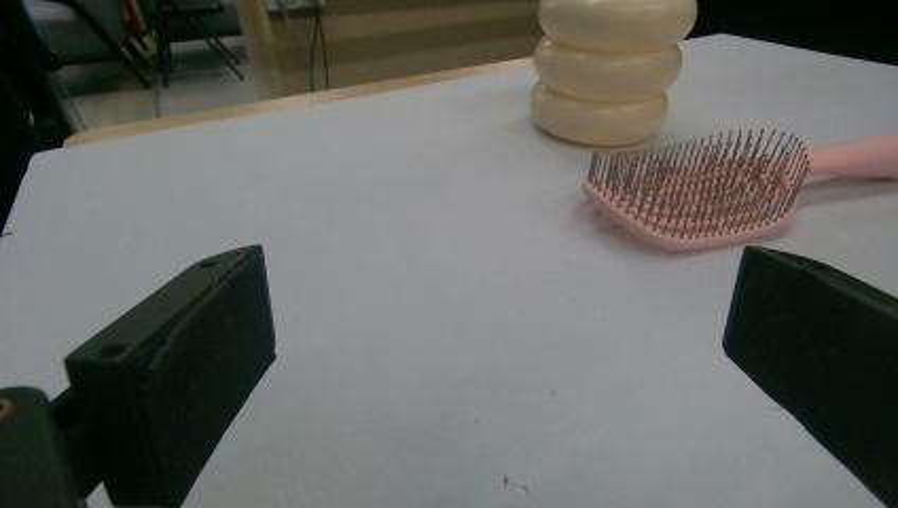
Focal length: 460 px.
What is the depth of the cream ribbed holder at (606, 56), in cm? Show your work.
Actual span ≈ 9.4 cm
Edge pixels: (539, 73), (678, 73)
Apparent span = 678 − 539 = 139 px
Depth = focal length × actual span ÷ apparent span = 460 × 9.4 ÷ 139 = 31.1 cm
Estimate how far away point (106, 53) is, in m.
2.652
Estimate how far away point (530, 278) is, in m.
0.216
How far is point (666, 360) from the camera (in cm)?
17.5
